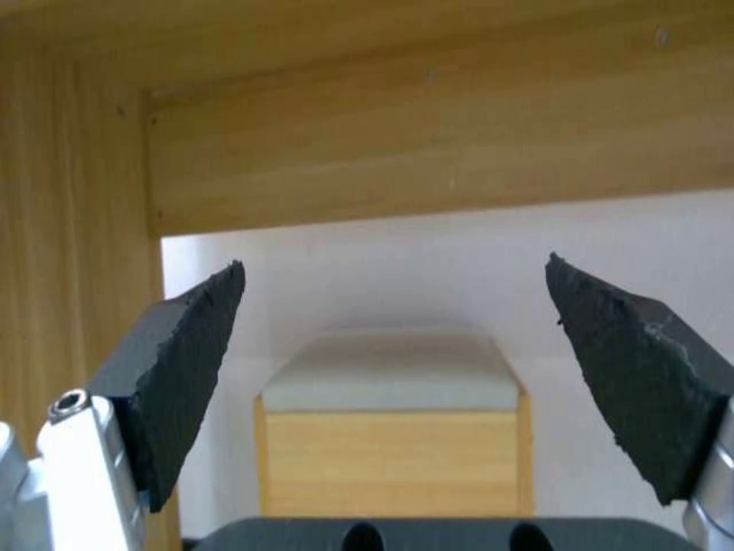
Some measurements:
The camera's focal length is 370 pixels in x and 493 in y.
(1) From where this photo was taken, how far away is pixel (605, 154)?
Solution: 0.556 metres
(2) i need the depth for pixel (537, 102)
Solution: 0.568 metres
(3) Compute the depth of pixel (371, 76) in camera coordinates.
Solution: 0.612 metres
